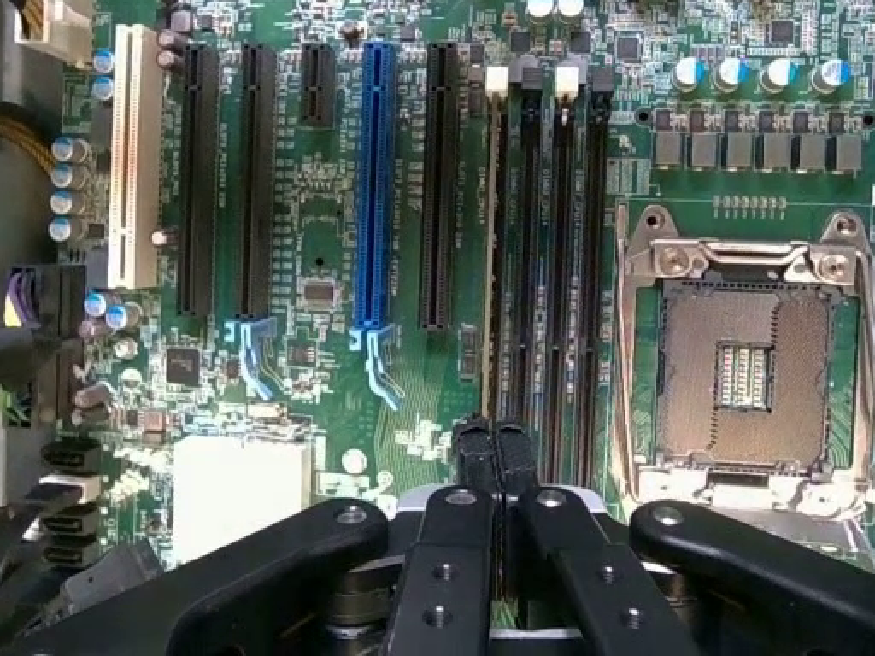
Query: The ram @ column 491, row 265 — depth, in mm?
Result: about 213 millimetres
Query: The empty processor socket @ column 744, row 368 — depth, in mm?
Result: about 205 millimetres
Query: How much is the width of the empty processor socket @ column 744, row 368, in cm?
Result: about 5.0 centimetres
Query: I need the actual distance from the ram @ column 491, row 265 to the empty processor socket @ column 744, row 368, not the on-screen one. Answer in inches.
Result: about 3.3 inches
